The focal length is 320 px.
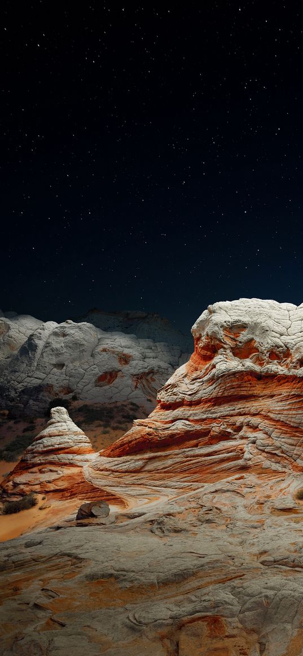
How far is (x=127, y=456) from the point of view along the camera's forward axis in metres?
11.2

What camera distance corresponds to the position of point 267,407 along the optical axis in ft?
32.8

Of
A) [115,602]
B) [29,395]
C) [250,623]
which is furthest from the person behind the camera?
[29,395]

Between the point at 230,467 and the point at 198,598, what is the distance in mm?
6302

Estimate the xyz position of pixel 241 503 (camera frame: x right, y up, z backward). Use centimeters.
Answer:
(215, -423, -757)

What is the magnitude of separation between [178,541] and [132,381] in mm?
27588

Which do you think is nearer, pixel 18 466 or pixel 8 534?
pixel 8 534

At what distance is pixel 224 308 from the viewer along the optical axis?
41.8ft

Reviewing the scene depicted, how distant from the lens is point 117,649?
2.67 m

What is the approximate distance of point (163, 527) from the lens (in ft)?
21.5

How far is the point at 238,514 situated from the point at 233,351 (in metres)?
5.76

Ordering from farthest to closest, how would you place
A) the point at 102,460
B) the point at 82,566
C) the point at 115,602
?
the point at 102,460 > the point at 82,566 > the point at 115,602

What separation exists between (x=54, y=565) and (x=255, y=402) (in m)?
7.42

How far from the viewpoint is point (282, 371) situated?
10.3m

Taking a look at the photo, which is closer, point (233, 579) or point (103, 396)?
point (233, 579)

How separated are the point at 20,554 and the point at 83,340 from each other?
31330 mm

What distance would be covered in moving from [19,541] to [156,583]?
373 centimetres

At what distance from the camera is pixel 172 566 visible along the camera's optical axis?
171 inches

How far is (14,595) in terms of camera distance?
3.82m

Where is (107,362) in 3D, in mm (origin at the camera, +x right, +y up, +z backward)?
(-4795, -3811, -34344)

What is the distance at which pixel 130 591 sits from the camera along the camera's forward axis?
3887mm

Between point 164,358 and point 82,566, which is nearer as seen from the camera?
point 82,566

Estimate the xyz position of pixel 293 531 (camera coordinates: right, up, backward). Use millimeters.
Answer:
(2483, -3566, -5504)
